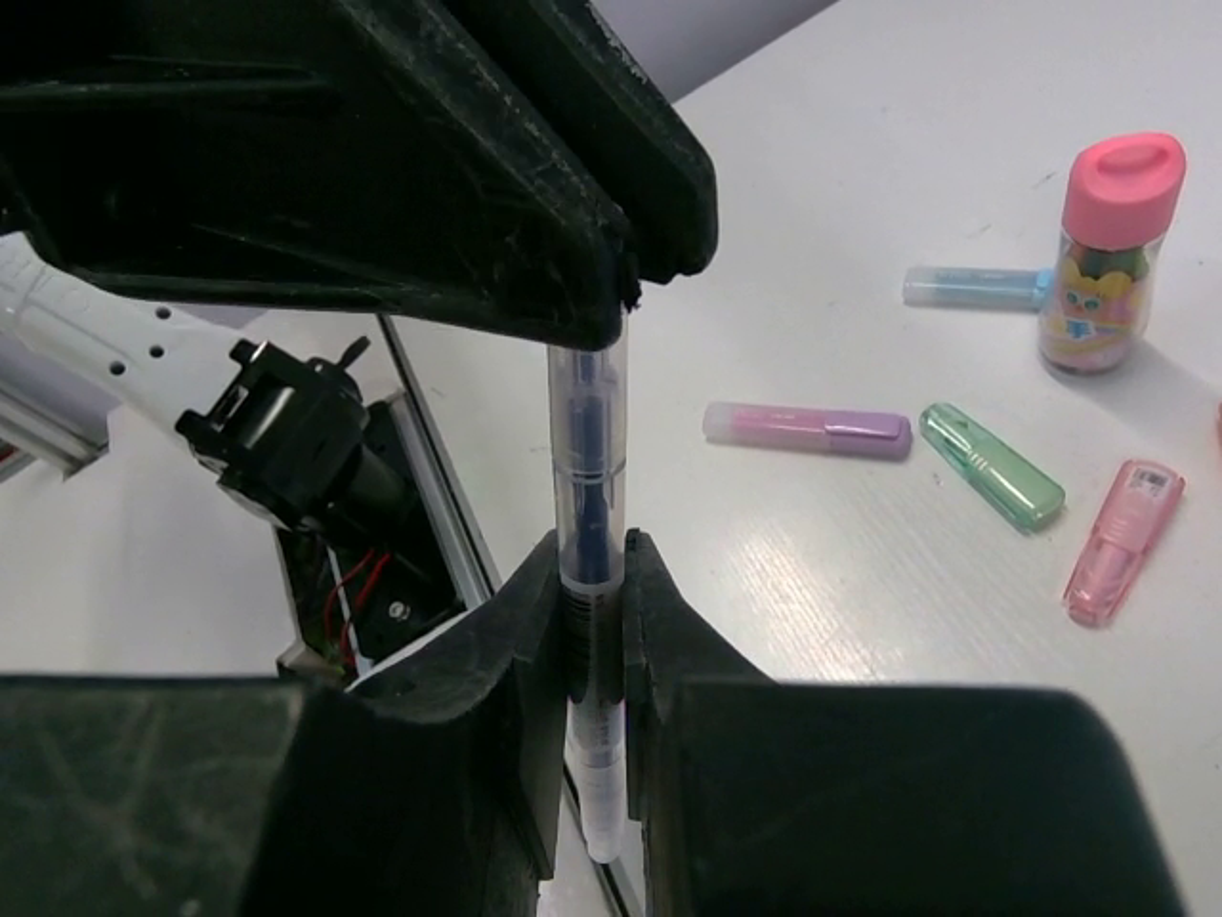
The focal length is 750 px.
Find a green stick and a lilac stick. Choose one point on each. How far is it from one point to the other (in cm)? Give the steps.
Green stick: pixel (993, 465), depth ~ 37.8 cm
Lilac stick: pixel (806, 428), depth ~ 42.5 cm
Offset across the image ~ 8.6 cm
Depth offset = 42.5 - 37.8 = 4.7 cm
Straight-line distance = sqrt(offset across the image**2 + depth offset**2) = sqrt(8.6**2 + 4.7**2) = 9.8 cm
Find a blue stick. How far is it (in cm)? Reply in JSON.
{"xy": [974, 287], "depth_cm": 44.0}
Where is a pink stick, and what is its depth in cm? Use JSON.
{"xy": [1123, 541], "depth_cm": 33.8}
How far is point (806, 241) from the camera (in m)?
0.519
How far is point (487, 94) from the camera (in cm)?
6.8
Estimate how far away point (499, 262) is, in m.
0.073
